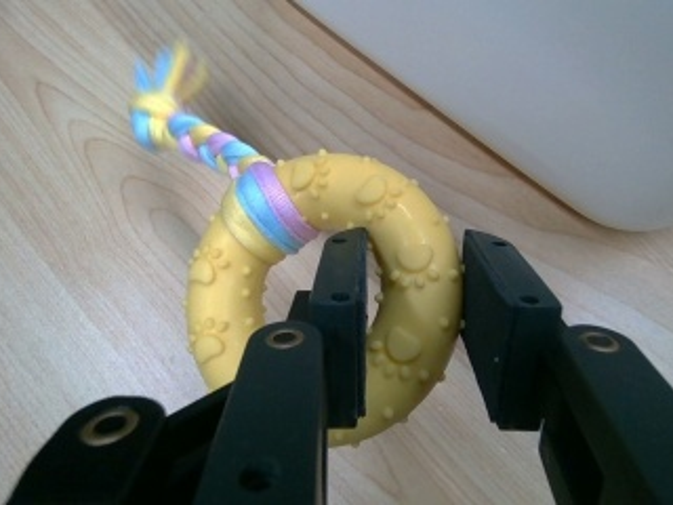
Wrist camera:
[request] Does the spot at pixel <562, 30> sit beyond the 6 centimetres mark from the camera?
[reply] yes
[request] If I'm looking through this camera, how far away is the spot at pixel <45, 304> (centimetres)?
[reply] approx. 19.4 centimetres
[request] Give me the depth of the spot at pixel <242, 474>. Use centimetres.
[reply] approx. 5.0 centimetres
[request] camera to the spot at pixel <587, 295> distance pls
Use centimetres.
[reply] approx. 17.3 centimetres
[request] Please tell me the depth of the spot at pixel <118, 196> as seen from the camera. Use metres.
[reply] approx. 0.208 metres
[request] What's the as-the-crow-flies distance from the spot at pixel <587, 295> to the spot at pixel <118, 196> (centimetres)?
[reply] approx. 20.1 centimetres
